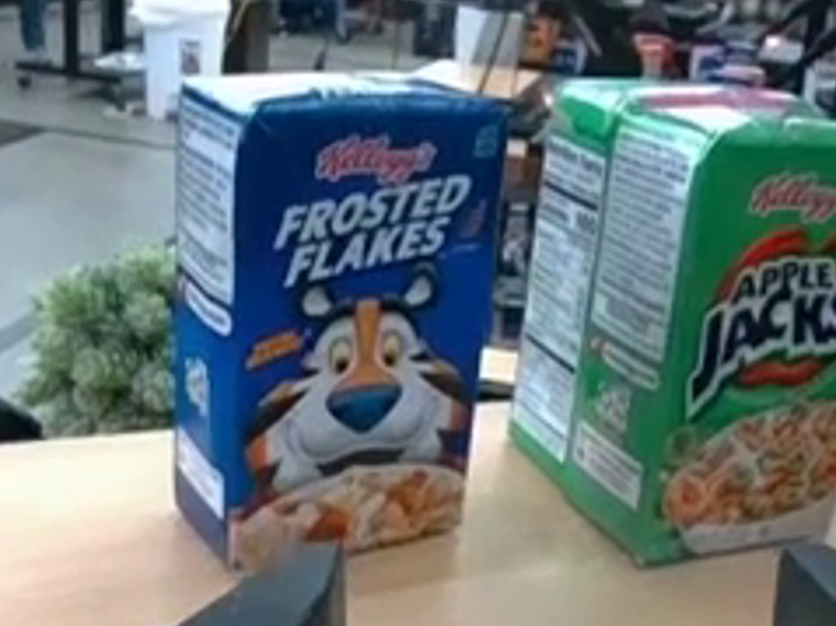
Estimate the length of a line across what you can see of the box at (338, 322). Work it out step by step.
Physical size ≈ 8.2 cm
Edge pixels: (177, 314), (488, 330)
Size in the image = √((488 − 177)² + (330 − 314)²) = 311 px
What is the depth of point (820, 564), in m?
0.098
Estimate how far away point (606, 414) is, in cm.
33.2
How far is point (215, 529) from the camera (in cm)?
29.7
